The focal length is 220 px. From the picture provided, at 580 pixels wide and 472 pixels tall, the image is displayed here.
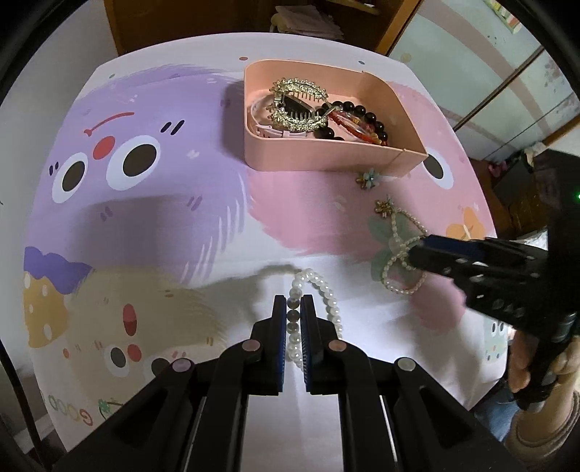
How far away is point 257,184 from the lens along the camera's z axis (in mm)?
192

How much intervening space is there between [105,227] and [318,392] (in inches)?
8.40

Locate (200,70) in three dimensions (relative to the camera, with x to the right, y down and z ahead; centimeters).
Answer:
(-12.2, -24.3, 21.9)

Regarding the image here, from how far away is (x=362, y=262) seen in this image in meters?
0.191

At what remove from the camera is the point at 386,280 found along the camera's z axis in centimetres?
19.0

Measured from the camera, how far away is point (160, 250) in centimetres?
16.2

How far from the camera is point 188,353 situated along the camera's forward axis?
0.479ft

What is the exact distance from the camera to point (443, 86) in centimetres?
67.1

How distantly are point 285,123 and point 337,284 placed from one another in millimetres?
153

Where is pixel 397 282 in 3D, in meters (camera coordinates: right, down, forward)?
(0.103, 0.034, 0.193)

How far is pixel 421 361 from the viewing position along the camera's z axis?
0.177 m

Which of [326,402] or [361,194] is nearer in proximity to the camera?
[326,402]

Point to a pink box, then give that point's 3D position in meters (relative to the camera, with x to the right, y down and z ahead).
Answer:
(326, 156), at (0.033, -0.078, 0.181)

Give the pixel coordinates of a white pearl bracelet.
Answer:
[328,290]

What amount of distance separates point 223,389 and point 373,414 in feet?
0.147

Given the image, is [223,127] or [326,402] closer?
[326,402]

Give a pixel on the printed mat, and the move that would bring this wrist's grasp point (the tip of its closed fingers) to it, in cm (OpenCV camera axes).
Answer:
(144, 217), offset (-12.6, -6.0, 3.5)

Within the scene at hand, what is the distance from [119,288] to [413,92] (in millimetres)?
520

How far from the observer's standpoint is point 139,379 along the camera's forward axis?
130 mm

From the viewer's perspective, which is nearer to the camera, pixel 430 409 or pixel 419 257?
pixel 430 409
